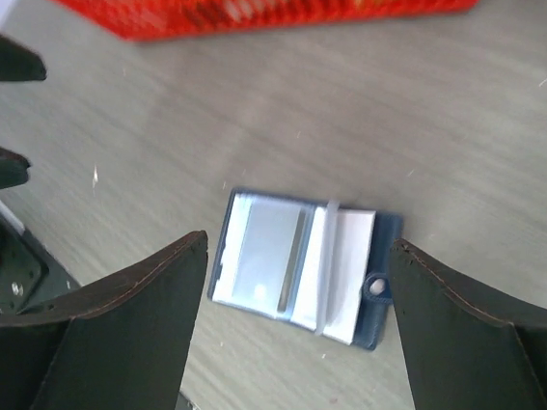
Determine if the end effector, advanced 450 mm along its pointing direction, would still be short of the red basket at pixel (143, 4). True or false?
false

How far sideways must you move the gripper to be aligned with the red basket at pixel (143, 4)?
14.5 cm left, roughly.

